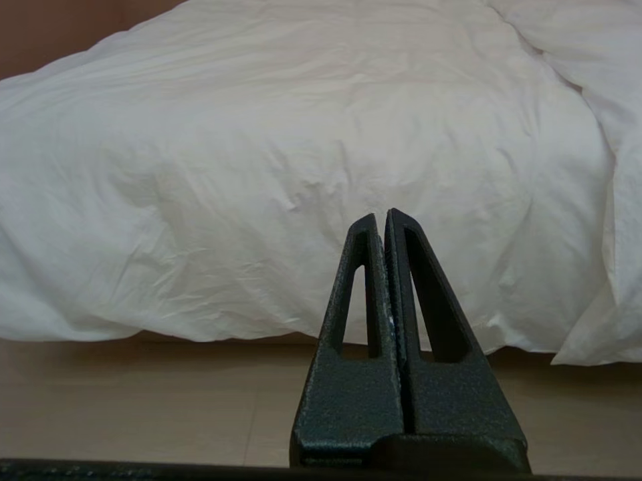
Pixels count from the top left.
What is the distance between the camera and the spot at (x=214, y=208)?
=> 0.733 m
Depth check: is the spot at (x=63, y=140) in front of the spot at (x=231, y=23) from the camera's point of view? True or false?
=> True
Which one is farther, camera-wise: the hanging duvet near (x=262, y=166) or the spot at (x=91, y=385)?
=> The spot at (x=91, y=385)
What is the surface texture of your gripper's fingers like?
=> Slightly rough and grainy
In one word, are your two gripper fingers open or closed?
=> Closed
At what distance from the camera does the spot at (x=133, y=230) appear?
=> 0.762 m
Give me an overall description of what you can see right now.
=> A bed covered in wrinkled white bedding fills most of the view, with its edge draping down nearly to a light tan floor. A brownish surface shows in the upper left corner. My dark gripper is in front, pointing toward the bed.
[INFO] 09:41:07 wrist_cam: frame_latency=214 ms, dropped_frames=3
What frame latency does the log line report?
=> 214 ms
